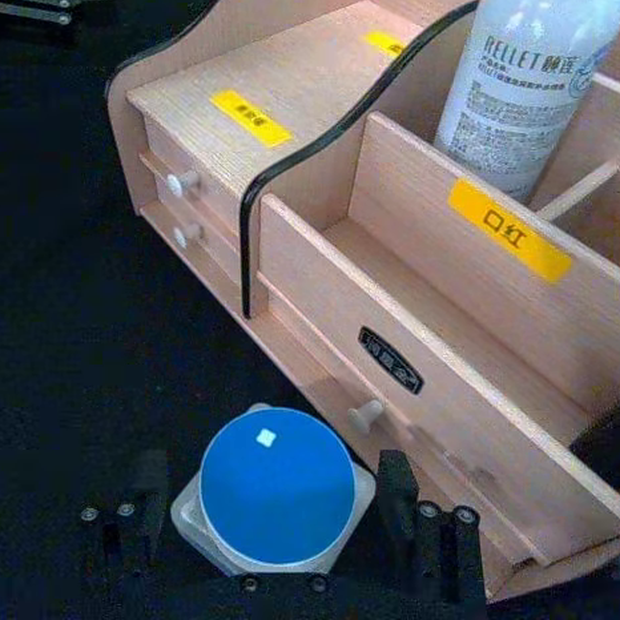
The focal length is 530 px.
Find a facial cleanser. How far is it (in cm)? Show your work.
Location: (530, 73)
Opposite edges: (468, 36), (582, 97)
Size in the image = √((582 − 468)² + (97 − 36)²) = 129 px
True size ≈ 4.4 cm
Distance = focal length × true size / size in the image = 530 × 4.4 / 129 = 18.1 cm
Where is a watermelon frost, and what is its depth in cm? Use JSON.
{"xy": [276, 484], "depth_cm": 17.7}
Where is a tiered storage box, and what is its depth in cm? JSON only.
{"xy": [465, 342], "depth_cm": 22.1}
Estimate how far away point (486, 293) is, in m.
0.21
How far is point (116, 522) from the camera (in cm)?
13.4
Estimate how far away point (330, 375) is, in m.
0.26
